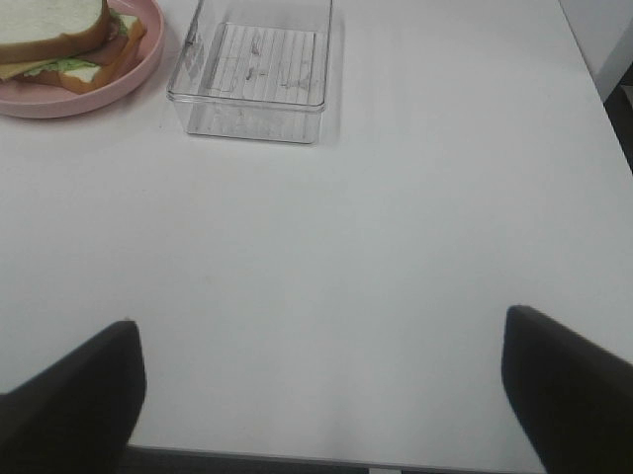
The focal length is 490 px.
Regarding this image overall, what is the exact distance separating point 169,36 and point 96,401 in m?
0.50

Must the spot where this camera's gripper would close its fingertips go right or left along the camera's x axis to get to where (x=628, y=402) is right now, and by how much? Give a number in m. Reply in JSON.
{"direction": "right", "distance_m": 0.048}

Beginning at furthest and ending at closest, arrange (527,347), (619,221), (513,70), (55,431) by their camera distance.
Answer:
1. (513,70)
2. (619,221)
3. (527,347)
4. (55,431)

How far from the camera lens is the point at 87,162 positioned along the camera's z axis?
1.383 ft

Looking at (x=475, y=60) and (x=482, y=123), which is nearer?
(x=482, y=123)

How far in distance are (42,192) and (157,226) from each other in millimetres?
101

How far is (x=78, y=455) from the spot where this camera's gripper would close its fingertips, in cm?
5.4

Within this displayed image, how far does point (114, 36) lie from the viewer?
0.47 metres

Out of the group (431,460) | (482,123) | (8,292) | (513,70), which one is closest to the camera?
(431,460)

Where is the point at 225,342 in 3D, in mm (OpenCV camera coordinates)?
(-63, 84, 339)

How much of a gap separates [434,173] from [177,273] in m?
0.23

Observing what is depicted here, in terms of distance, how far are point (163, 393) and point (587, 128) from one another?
0.44 metres

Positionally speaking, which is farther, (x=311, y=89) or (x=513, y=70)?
(x=513, y=70)

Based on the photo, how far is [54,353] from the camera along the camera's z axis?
32.8 cm

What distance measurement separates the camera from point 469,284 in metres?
0.38

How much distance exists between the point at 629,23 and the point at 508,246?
0.926 ft

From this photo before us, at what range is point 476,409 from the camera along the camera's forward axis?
32.4cm

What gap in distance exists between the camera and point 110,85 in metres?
0.44

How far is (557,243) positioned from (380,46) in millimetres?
277

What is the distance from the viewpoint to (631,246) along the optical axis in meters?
0.41

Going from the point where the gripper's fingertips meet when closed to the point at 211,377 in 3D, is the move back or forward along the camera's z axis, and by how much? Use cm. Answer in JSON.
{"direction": "forward", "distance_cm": 20.5}

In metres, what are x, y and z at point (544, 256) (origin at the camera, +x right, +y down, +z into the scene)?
(0.181, 0.029, 0.396)

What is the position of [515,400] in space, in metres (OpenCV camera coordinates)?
(0.046, 0.042, 0.115)

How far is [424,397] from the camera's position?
1.071ft

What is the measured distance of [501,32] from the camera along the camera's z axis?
56.7cm

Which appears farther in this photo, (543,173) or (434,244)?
(543,173)

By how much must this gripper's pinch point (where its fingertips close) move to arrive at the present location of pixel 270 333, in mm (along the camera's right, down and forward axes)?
(-32, 48, 224)
